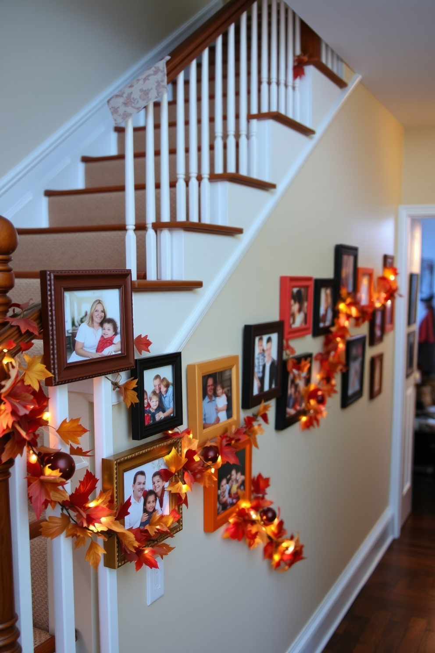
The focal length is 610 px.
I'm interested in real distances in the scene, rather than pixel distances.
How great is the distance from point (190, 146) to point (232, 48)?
0.57m

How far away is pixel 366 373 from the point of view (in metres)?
3.87

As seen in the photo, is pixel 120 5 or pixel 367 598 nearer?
pixel 120 5

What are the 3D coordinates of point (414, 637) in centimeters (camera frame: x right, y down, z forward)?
(105, 166, 327)

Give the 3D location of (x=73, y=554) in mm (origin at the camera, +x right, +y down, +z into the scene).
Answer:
(-380, 599, 1610)

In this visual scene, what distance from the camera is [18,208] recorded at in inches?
104

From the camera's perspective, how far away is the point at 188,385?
191 cm

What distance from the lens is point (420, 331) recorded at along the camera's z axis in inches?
311

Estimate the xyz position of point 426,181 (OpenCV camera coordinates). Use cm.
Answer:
(148, -102, 432)

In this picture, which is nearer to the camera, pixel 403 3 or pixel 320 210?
pixel 403 3

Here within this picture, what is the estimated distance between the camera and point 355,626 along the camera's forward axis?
11.1 feet

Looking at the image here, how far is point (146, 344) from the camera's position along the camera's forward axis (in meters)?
1.60

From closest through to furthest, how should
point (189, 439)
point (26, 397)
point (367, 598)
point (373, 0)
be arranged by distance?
point (26, 397) < point (189, 439) < point (373, 0) < point (367, 598)

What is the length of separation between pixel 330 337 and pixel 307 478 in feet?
2.35

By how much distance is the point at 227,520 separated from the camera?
2156mm

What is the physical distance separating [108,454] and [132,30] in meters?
2.51

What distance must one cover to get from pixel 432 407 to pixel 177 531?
17.7ft

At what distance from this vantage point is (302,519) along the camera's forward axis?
2955mm

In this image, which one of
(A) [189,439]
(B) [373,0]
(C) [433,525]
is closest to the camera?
(A) [189,439]

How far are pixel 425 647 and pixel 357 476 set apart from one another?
3.22ft

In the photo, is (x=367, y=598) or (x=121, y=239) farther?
(x=367, y=598)

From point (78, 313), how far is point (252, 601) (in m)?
1.62

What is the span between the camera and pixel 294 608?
9.42 ft
